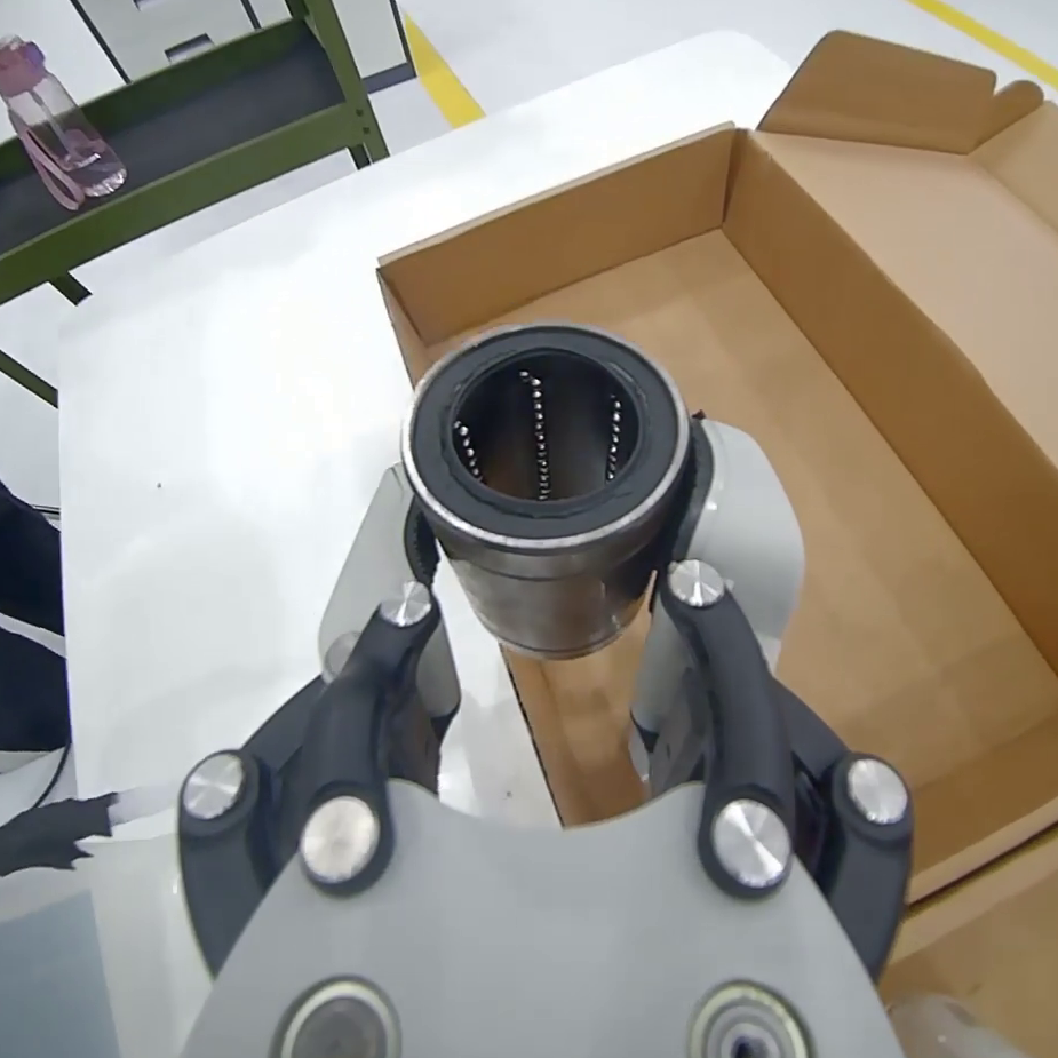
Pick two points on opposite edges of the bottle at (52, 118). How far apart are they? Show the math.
True size ≈ 9.2 cm
Edge pixels: (20, 140), (76, 103)
Apparent size = √((76 - 20)² + (140 - 103)²) = 67 px
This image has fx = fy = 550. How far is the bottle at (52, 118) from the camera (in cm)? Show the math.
Depth = focal length · true size / apparent size = 550 · 9.2 / 67 = 75.5 cm
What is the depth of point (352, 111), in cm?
72.2
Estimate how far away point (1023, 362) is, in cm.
21.4
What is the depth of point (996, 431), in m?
0.205
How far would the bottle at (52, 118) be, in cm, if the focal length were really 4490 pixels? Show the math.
Depth = focal length · true size / apparent size = 4490 · 9.2 / 67 = 616.5 cm
